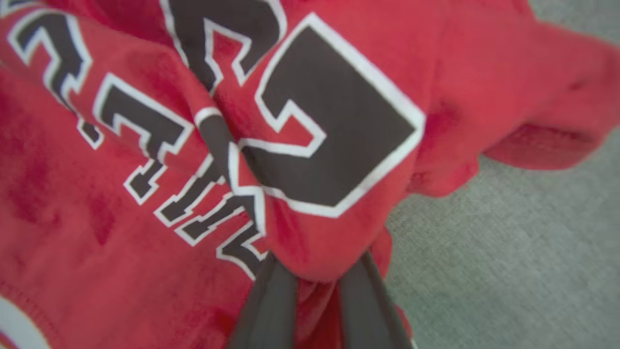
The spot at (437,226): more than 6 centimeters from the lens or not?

yes

